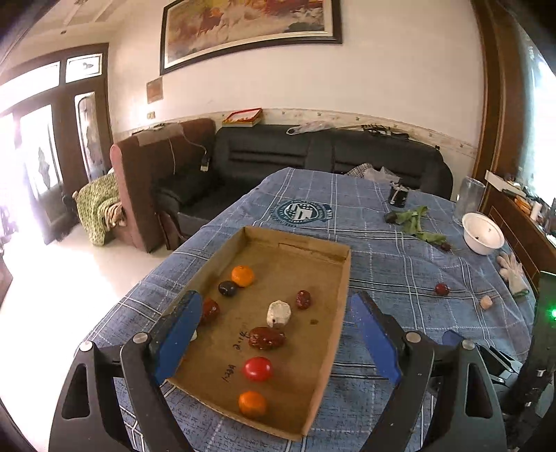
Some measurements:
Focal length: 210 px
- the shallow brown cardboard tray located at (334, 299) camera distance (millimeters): 300
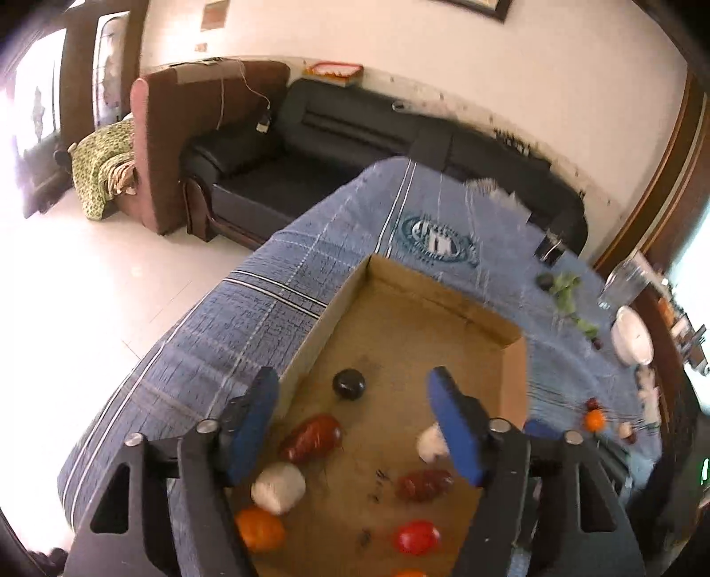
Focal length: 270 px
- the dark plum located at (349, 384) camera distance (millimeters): 203
